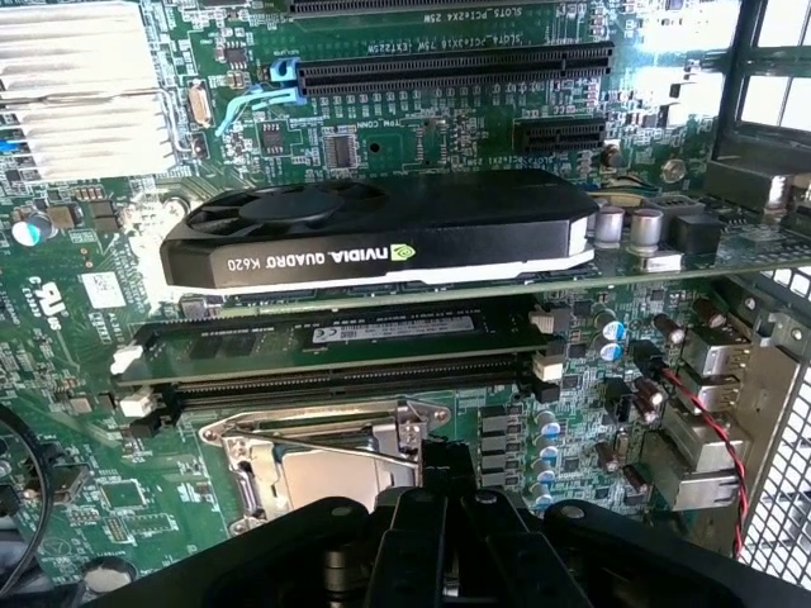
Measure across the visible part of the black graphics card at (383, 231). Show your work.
Actual size ~ 8.5 cm
Edge pixels: (164, 242), (586, 221)
Size in pixels = sqrt((586 - 164)**2 + (242 - 221)**2) = 423 px
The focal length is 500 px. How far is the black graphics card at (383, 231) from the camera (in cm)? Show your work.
Depth = focal length * actual size / size in pixels = 500 * 8.5 / 423 = 10.0 cm
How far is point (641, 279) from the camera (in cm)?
10.2
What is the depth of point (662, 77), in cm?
15.3
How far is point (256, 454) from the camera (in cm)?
20.3
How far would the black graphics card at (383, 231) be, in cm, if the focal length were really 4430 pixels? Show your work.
Depth = focal length * actual size / size in pixels = 4430 * 8.5 / 423 = 89.0 cm
